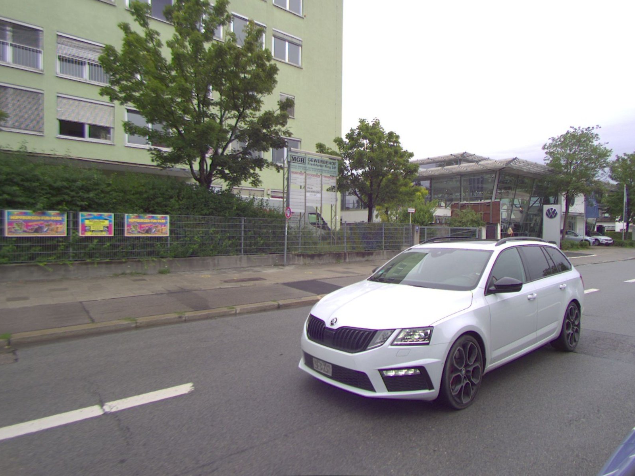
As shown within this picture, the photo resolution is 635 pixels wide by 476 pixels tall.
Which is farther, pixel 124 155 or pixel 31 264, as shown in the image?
pixel 124 155

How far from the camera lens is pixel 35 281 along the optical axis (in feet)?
31.9

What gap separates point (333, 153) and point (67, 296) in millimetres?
13520

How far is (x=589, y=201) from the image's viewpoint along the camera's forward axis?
36418mm

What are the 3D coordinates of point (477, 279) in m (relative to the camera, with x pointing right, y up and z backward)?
(1.99, -0.50, -4.85)

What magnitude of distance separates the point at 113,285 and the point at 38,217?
265 centimetres

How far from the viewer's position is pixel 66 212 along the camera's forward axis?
10412mm

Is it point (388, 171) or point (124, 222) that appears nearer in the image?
point (124, 222)

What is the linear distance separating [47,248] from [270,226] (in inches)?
268

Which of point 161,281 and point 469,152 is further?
point 469,152

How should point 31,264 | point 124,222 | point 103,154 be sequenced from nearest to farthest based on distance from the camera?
point 31,264, point 124,222, point 103,154

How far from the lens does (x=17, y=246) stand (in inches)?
394

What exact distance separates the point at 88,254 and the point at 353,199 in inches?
1867

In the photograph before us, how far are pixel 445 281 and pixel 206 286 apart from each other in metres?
6.11

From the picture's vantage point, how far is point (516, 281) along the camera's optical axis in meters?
3.96

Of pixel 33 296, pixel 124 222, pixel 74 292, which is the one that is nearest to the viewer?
pixel 33 296

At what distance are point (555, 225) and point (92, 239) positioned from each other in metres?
34.7

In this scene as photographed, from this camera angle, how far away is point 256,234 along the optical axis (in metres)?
14.3

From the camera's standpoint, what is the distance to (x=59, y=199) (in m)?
10.3

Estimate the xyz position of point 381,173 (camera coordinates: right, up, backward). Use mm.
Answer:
(2844, 2776, -17367)

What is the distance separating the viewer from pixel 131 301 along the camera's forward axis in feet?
26.1

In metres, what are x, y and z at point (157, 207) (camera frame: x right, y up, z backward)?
(-4.81, 0.89, -12.03)

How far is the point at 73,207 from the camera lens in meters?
10.5
